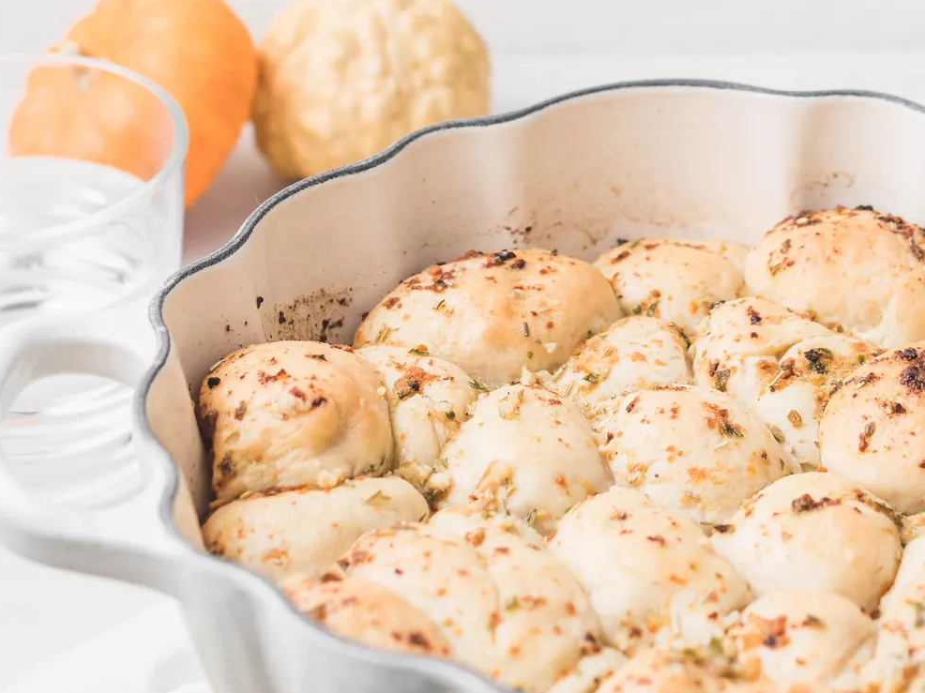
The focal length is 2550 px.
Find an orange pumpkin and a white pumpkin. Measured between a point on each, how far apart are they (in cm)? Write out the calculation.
Orange pumpkin: pixel (154, 52), depth ≈ 82.9 cm
White pumpkin: pixel (362, 67), depth ≈ 82.6 cm
Offset in the image plane ≈ 6.8 cm
Depth offset = 82.9 − 82.6 = 0.3 cm
Straight-line distance = √(offset in the image plane² + depth offset²) = √(6.8² + 0.3²) = 6.8 cm
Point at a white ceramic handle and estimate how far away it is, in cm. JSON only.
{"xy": [10, 499], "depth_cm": 53.8}
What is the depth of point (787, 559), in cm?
57.5
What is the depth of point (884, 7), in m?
0.988
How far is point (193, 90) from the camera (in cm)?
82.1
